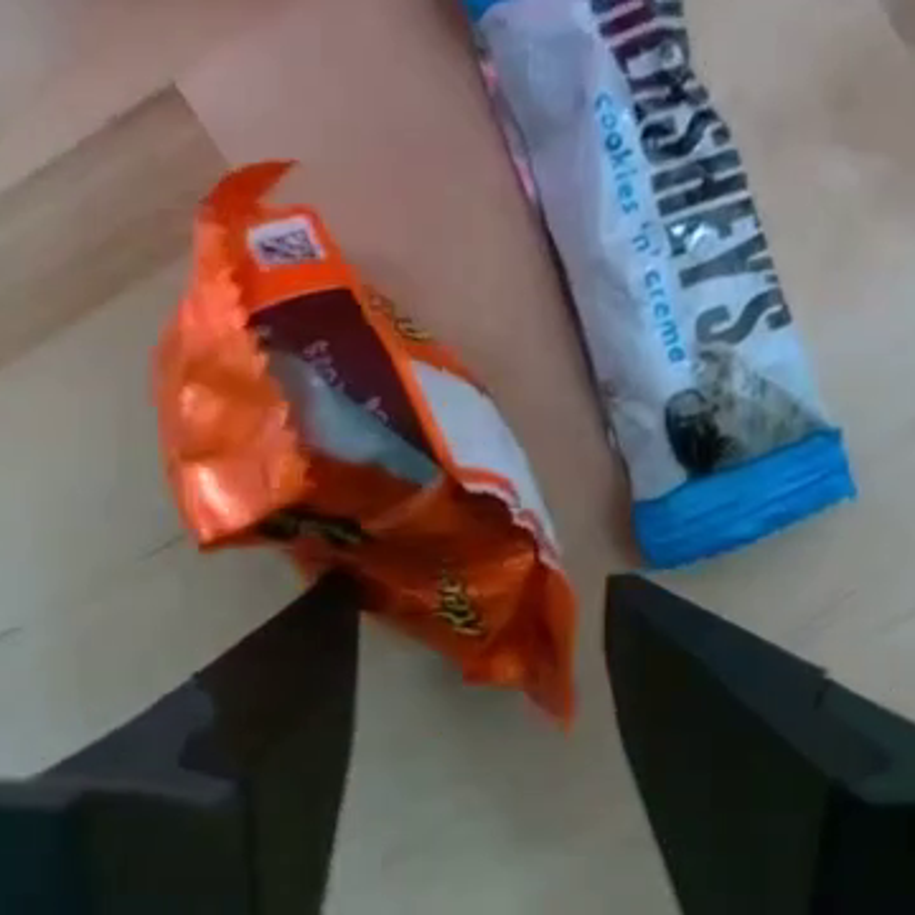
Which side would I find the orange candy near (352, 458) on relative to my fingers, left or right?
left
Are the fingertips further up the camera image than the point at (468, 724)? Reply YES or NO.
YES
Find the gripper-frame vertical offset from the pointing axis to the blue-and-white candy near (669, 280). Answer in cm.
up by 4.1 centimetres
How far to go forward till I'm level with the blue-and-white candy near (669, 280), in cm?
1.9 centimetres
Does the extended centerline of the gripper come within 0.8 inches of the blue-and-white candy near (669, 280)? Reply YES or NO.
NO
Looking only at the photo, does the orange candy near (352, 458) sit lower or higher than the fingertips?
higher
